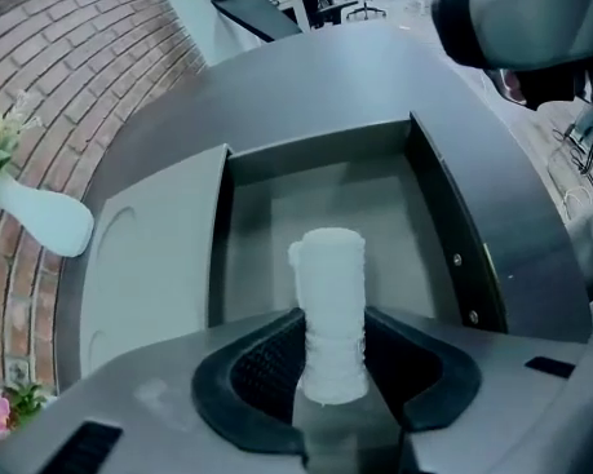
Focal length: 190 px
Is the distance from the camera to the box at (313, 215) greater than the distance to the surface at (398, 297)? Answer yes or no.
yes
Is the distance from the camera to the small white ribbed cylinder at (332, 315) greater than the distance to the surface at (284, 243)? Answer yes or no.
no
Is the distance from the camera to the surface at (345, 87) greater than the distance to the surface at (252, 98)? Answer yes or no.
no
Is the distance from the camera to the surface at (268, 217) greater than the distance to the surface at (255, 113)? Answer yes or no.
no
i need the depth for the surface at (173, 314)
Give it in centimetres.
10.3cm
Measure how far the surface at (255, 113) and the small white ribbed cylinder at (332, 315) are from each other. Give it in centimetres.
25.0cm
